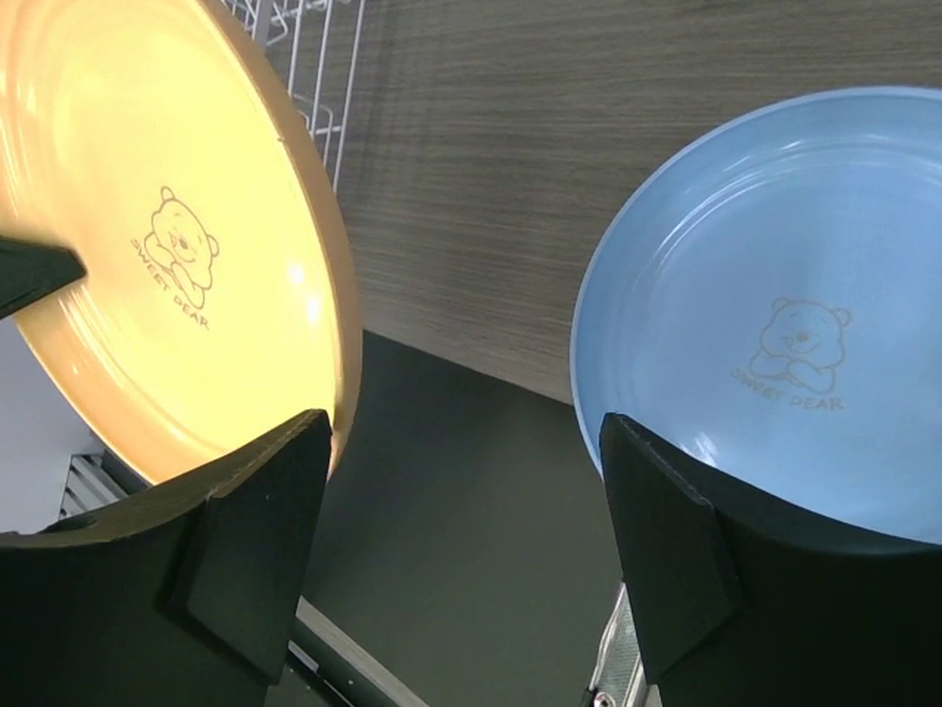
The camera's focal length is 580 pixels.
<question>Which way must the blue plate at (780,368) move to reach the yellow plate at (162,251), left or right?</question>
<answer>left</answer>
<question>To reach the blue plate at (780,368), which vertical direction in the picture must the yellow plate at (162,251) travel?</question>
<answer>down</answer>
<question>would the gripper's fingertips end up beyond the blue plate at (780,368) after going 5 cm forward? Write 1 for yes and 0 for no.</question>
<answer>0</answer>
